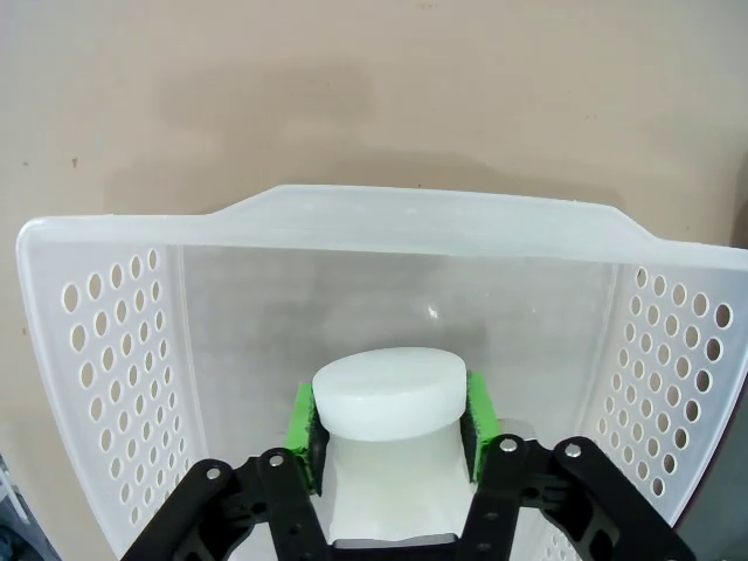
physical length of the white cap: 4.8 centimeters
